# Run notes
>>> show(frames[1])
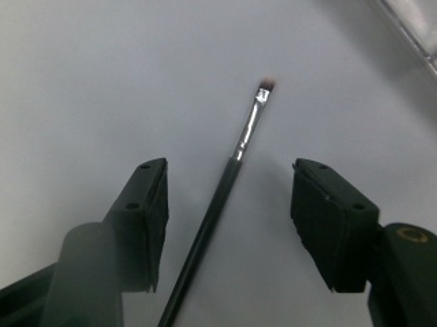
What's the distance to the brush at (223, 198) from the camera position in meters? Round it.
It's roughly 0.12 m from the lens.
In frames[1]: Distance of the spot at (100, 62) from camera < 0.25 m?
Yep.
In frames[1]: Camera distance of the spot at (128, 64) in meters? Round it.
I'd say 0.12 m.
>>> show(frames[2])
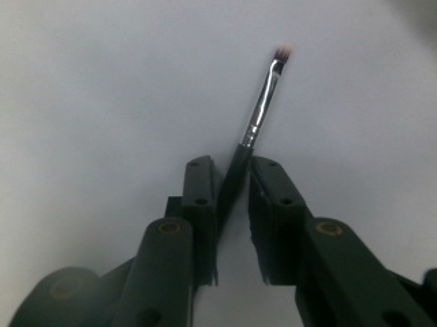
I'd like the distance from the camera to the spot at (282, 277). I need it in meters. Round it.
Approximately 0.07 m.
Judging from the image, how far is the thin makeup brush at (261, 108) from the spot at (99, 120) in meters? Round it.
Around 0.06 m, point to point.
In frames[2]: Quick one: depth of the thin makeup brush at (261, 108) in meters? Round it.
Its depth is about 0.10 m.
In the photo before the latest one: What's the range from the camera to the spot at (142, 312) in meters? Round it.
0.13 m or so.
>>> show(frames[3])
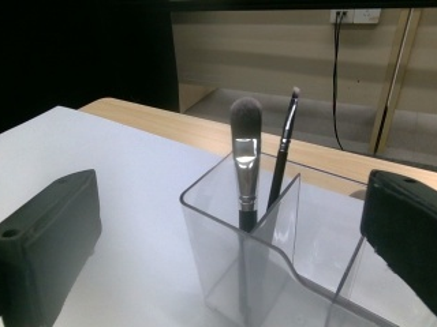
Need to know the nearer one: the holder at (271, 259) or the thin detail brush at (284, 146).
It looks like the holder is nearer.
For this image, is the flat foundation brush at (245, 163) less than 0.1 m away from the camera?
Nope.
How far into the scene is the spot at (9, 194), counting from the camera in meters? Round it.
I'd estimate 0.34 m.
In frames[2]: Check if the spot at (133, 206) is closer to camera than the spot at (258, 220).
Nope.
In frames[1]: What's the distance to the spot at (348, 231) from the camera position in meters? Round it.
Around 0.07 m.
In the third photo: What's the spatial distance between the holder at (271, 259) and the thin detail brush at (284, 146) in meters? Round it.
About 0.07 m, straight-line.
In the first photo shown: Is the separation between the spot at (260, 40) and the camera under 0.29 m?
Yep.
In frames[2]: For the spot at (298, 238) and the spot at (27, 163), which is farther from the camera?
My answer is the spot at (27, 163).
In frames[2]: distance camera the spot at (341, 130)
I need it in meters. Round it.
About 0.11 m from the camera.
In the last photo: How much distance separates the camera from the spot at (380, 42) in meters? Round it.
Estimated at 1.15 m.
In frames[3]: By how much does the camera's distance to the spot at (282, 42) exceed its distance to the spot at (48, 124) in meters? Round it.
About 0.85 m.
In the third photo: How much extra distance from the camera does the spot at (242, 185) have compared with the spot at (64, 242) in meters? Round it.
0.11 m farther.
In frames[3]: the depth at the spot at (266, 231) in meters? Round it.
I'd estimate 0.15 m.
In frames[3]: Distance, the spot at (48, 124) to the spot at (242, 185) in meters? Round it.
Looks like 0.44 m.
